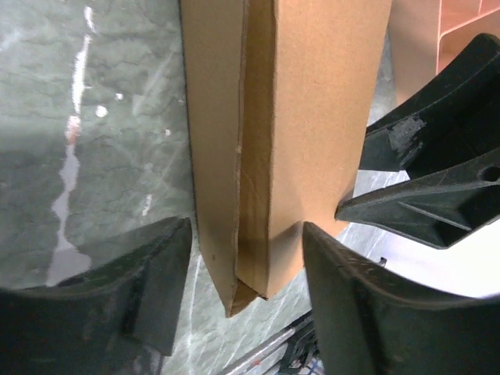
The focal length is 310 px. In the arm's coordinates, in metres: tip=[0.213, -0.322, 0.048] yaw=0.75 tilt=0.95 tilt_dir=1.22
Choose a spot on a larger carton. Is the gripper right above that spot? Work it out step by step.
Larger carton: at (282, 70)
Where the gripper would land: (251, 228)
Error right in the picture: about -0.007 m (as if seen from straight overhead; perspective puts the point's pixel right of the landing spot)
Error up in the picture: about 0.075 m
Picture right, in the arm's axes = (cos(yaw), sin(yaw)) = (cos(0.75), sin(0.75)) = (0.732, 0.682)
Picture up, in the arm's axes = (-sin(yaw), cos(yaw)) = (-0.682, 0.732)
Move = error right * picture right + error up * picture up = -0.007 * (0.732, 0.682) + 0.075 * (-0.682, 0.732) = (-0.056, 0.050) m
New position = tip + move = (0.213, -0.322) + (-0.056, 0.050) = (0.157, -0.272) m
Distance to move = sqrt((-0.056)^2 + 0.050^2) = 0.075 m
Lined up (within 0.02 m)? 0.075 >= 0.02, so no
